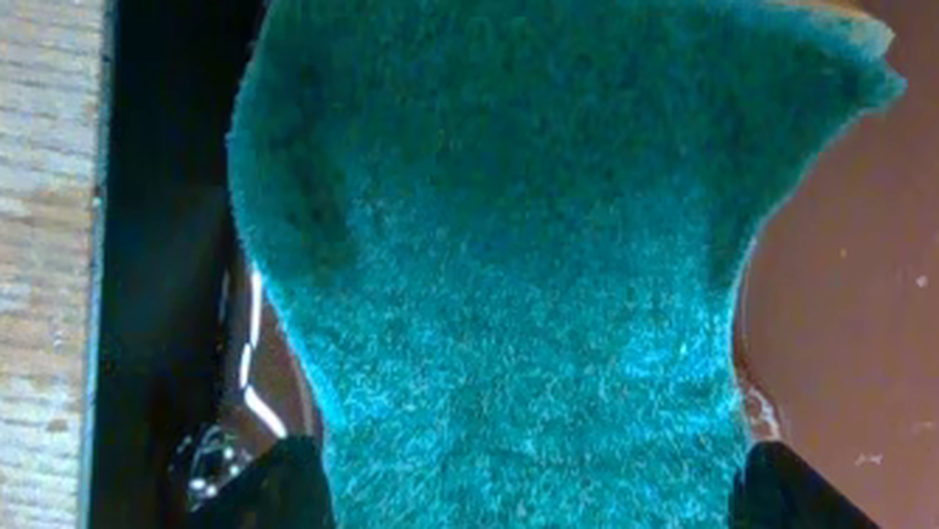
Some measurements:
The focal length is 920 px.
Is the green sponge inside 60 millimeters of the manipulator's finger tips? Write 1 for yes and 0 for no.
1
